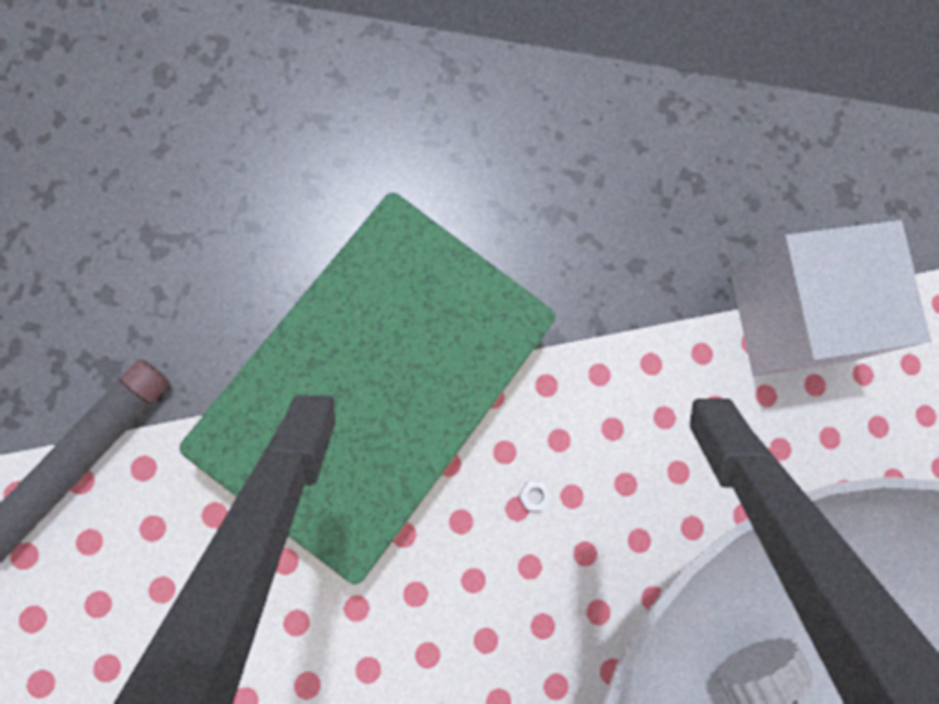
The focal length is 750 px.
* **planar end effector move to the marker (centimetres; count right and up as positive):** [-13.8, -5.3]
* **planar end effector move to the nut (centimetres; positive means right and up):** [1.7, -8.0]
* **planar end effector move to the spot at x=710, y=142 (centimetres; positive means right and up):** [8.8, 3.1]
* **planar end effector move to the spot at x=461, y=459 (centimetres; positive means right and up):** [-1.2, -6.9]
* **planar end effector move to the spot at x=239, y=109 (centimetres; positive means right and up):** [-9.7, 4.5]
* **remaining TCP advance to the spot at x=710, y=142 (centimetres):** 17.0
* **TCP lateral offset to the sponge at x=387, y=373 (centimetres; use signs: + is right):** -3.6
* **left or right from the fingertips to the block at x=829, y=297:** right
